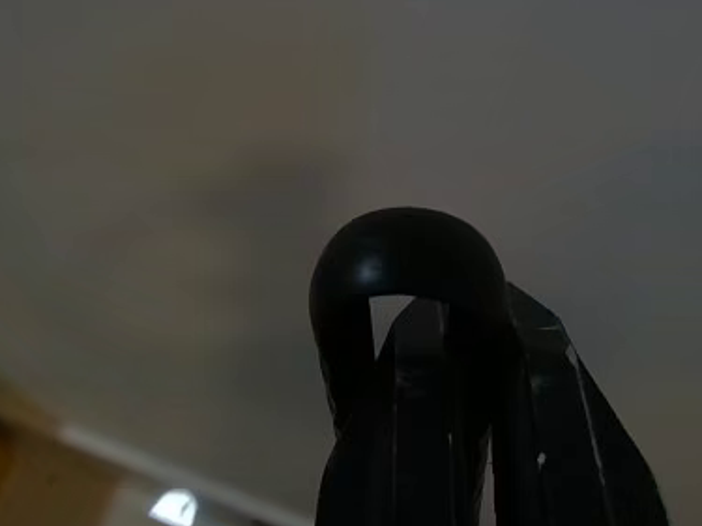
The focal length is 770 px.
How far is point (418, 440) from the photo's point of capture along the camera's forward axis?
0.241 feet

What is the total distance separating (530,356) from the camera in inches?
3.15

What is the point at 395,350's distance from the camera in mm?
84

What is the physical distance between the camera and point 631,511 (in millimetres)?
68

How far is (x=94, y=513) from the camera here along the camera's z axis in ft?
2.887
